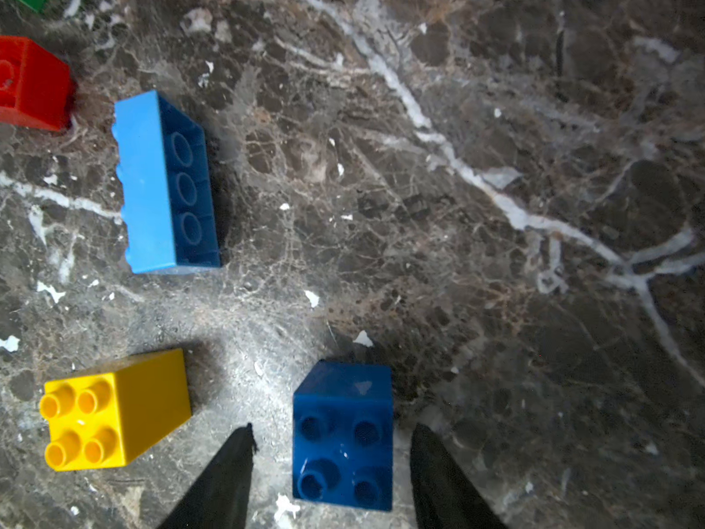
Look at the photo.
Input: Is the dark blue brick at (343, 435) nearer the camera than the surface at (37, 285), or is it the reverse?
Output: The dark blue brick at (343, 435)
Input: What's the z-distance of the surface at (35, 361) from the camera?
Output: Approximately 144 millimeters
Input: Along the viewing direction, how far away is the surface at (327, 39)?
Output: Approximately 135 millimeters
Input: the depth at the surface at (440, 408)?
Output: Approximately 126 millimeters
